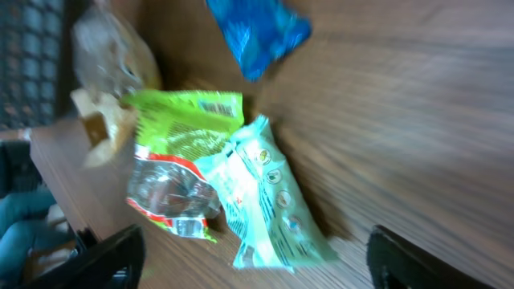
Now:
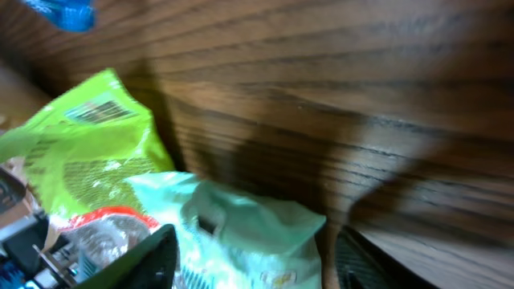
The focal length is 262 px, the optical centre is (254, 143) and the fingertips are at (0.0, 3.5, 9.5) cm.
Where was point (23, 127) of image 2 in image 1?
[164, 93]
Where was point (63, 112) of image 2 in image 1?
[197, 98]
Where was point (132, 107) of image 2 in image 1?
[238, 114]
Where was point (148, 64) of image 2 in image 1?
[253, 100]
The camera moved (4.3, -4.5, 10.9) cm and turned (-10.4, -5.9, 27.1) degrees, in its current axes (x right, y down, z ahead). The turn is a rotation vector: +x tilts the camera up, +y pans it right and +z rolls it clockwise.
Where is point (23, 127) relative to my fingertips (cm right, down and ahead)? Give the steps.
Same point in image 1: (164, 93)
Lens distortion: small
Without the rotation = (164, 93) rotated by (10.4, 5.9, -27.1) degrees = (166, 87)
Parallax in x = 166 - 23 = 143 px
Pixels from centre = 166 - 254 = -88 px
Depth = (focal length * move right - pixels from centre * move ahead) / parallax = (262 * 4.3 - (-88) * 10.9) / 143 = (1126.6 - (-959.2)) / 143 = 2085.8 / 143 = 14.6 cm
Right of the camera ≈ -13.1 cm
Down from the camera ≈ -0.9 cm
Offset = (right, down, depth) - fingertips = (-13.1, -0.9, 14.6) - (0.0, 3.5, 9.5) = (-13.1, -4.4, 5.1) cm
Between the fingers? no
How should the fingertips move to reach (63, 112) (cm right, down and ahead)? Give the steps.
Same point in image 1: (197, 98)
Lens distortion: small
Without the rotation = (197, 98) rotated by (10.4, 5.9, -27.1) degrees = (197, 76)
Parallax in x = 197 - 63 = 134 px
Pixels from centre = 197 - 254 = -57 px
Depth = (focal length * move right - pixels from centre * move ahead) / parallax = (262 * 4.3 - (-57) * 10.9) / 134 = (1126.6 - (-621.3)) / 134 = 1747.9 / 134 = 13.0 cm
Right of the camera ≈ -9.6 cm
Down from the camera ≈ -1.5 cm
Offset = (right, down, depth) - fingertips = (-9.6, -1.5, 13.0) - (0.0, 3.5, 9.5) = (-9.6, -5.0, 3.5) cm
Between the fingers? no
